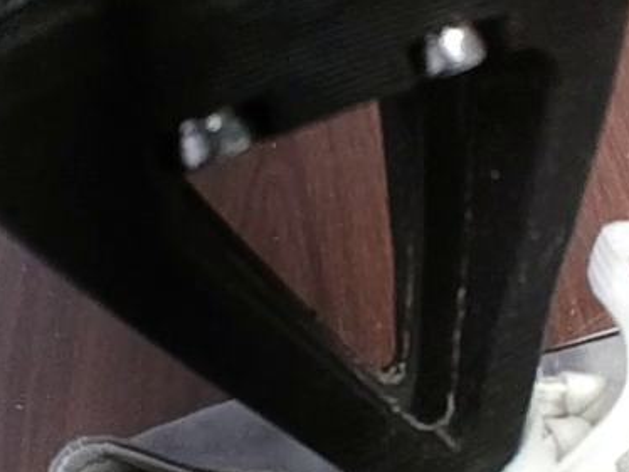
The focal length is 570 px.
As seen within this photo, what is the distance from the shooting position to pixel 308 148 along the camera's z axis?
0.767ft

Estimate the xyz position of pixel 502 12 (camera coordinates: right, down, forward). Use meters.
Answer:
(0.016, -0.019, 0.043)

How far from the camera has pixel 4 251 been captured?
289 millimetres

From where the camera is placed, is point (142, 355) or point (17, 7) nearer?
point (17, 7)

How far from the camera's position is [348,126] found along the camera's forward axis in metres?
0.232

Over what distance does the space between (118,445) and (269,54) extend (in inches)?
3.71

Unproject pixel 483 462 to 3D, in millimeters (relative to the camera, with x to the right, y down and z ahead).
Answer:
(23, 32, 73)

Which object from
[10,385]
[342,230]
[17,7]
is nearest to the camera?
[17,7]

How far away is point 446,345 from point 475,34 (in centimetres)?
3.9

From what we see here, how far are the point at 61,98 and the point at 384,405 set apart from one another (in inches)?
1.86

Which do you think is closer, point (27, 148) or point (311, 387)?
point (27, 148)

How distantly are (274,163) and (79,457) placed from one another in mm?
157

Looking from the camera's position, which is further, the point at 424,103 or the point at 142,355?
the point at 142,355

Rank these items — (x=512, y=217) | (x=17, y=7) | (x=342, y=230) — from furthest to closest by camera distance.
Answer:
(x=342, y=230) > (x=512, y=217) > (x=17, y=7)

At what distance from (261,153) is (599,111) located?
0.200 meters

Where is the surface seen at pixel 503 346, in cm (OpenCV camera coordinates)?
(2.3, 1.3, 6.5)

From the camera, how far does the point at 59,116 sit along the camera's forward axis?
36mm

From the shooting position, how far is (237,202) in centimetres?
23.4

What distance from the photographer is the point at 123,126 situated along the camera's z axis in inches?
1.50

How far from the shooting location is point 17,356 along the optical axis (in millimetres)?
242

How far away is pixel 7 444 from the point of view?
218 mm

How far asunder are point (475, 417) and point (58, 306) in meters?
0.228

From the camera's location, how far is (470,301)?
63 millimetres
